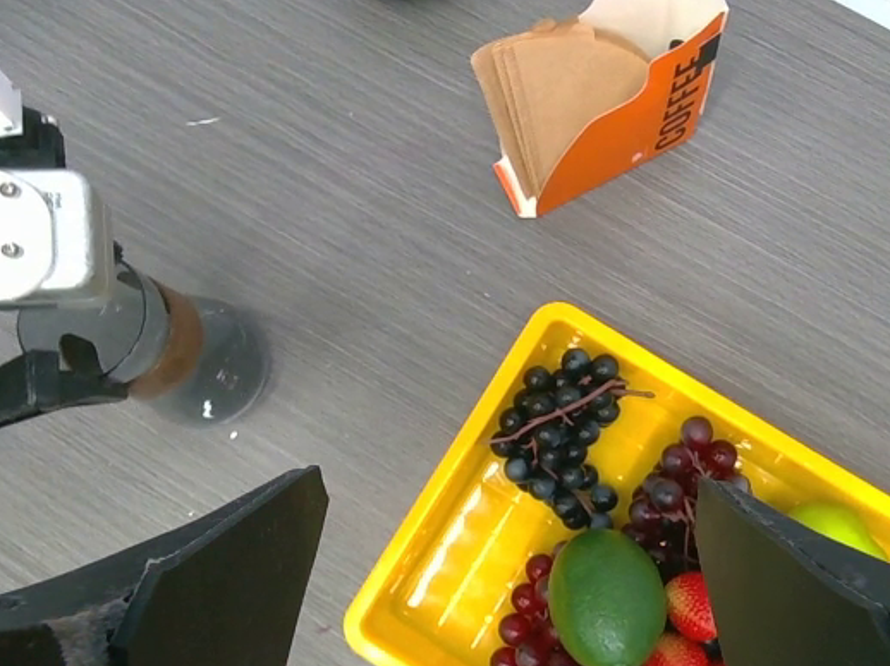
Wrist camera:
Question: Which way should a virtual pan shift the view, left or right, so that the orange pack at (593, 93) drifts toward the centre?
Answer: Right.

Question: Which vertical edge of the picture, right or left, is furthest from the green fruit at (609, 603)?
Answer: Left.

